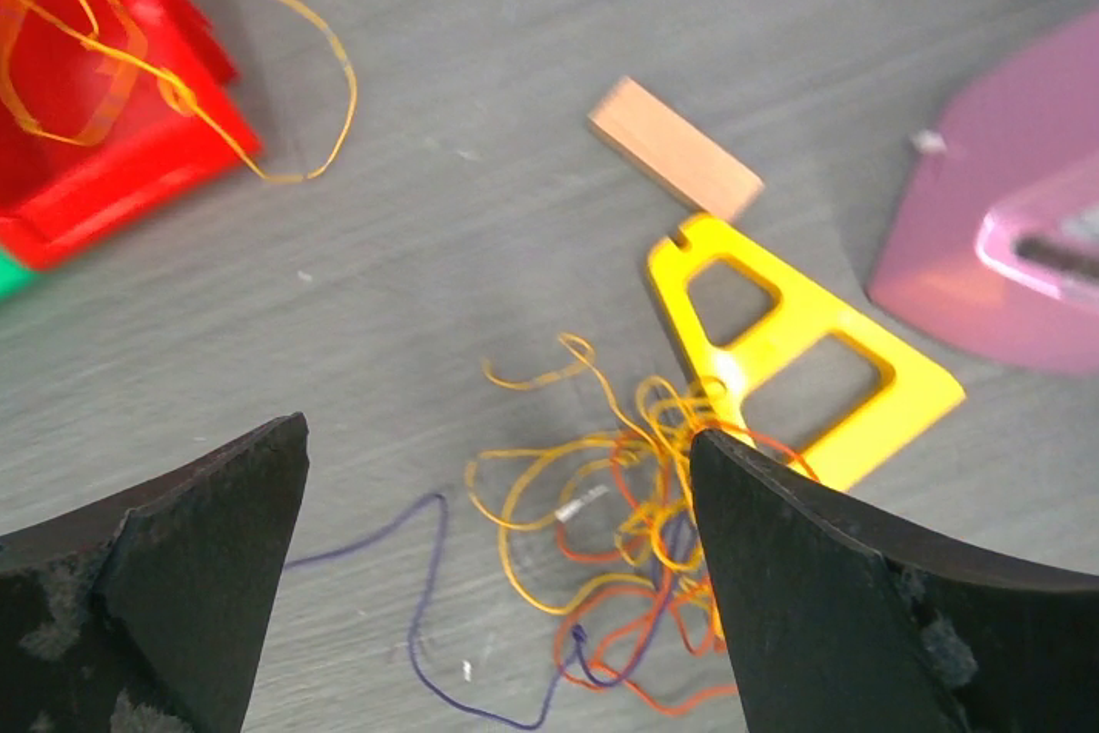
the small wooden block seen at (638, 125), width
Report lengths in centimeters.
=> 3cm
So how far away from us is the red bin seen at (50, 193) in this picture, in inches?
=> 11in
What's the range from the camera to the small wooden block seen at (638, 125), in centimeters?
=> 29cm
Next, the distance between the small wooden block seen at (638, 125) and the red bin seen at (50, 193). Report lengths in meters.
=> 0.26m
